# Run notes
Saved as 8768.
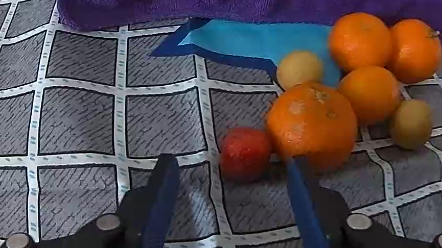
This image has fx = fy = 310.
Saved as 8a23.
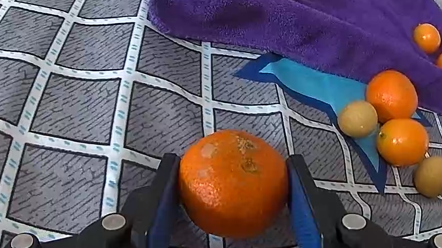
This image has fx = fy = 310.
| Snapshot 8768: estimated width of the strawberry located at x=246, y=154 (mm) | 21 |
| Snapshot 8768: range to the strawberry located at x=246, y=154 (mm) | 123 |
